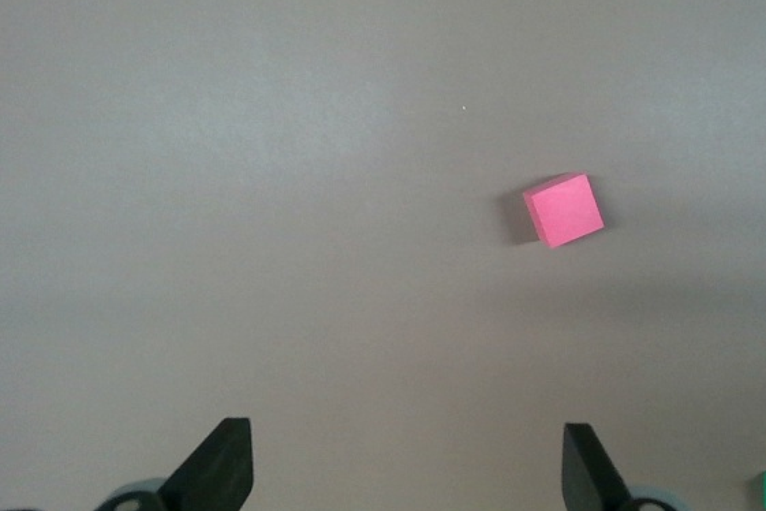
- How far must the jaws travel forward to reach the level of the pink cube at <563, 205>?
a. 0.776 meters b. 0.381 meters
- b. 0.381 meters
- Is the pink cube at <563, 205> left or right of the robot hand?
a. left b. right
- b. right
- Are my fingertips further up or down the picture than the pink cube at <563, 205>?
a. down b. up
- a. down
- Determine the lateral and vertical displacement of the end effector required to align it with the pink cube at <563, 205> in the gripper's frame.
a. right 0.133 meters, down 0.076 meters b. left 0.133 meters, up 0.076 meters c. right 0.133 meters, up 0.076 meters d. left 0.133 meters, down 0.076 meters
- c. right 0.133 meters, up 0.076 meters
